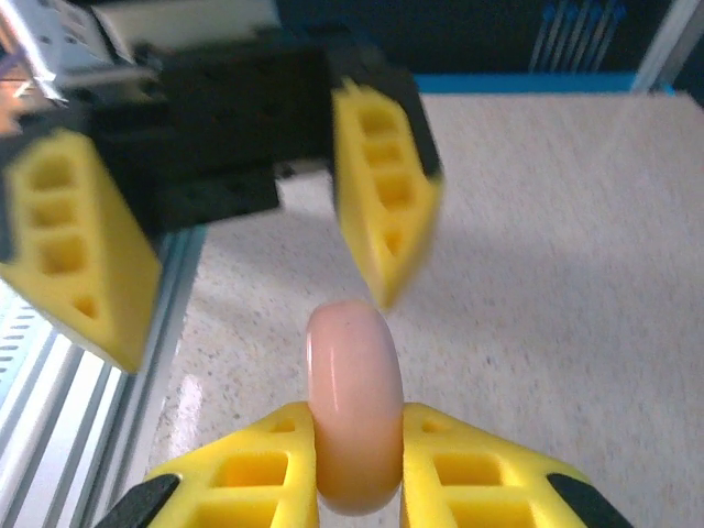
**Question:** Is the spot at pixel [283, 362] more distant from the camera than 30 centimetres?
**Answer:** Yes

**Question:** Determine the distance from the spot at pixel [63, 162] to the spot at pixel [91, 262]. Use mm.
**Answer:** 31 millimetres

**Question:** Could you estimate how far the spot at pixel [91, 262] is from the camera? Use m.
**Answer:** 0.106 metres

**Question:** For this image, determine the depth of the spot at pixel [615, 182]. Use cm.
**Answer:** 54.0 centimetres

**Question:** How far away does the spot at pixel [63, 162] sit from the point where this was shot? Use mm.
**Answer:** 114 millimetres

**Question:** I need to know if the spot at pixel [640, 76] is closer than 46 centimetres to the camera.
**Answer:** No

